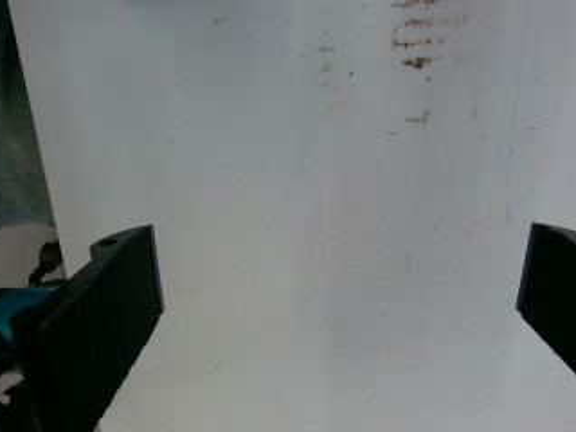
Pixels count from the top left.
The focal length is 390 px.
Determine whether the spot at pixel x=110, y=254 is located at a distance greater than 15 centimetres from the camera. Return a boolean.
false
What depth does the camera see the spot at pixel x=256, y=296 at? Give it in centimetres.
27.3 centimetres
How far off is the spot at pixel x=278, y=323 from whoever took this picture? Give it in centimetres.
27.8 centimetres
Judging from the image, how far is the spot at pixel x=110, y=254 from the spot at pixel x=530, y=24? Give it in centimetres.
25.8 centimetres
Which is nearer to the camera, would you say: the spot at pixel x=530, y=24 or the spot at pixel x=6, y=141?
the spot at pixel x=530, y=24
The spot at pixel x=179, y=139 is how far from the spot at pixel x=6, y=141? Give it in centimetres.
18.9 centimetres
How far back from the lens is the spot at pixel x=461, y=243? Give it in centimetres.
25.9 centimetres
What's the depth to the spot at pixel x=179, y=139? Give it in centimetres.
24.8 centimetres
